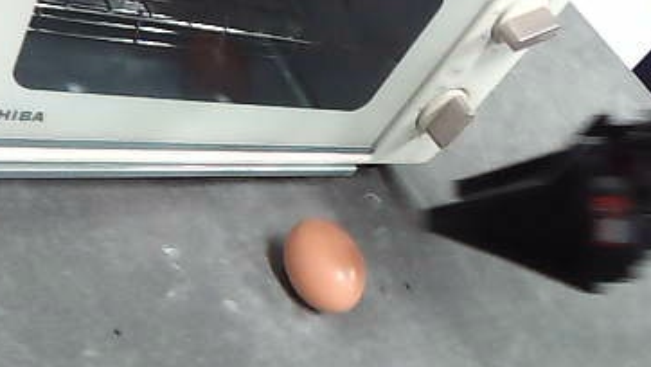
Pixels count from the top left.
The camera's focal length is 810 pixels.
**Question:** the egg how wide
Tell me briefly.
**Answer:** My estimate is 0.045 metres.

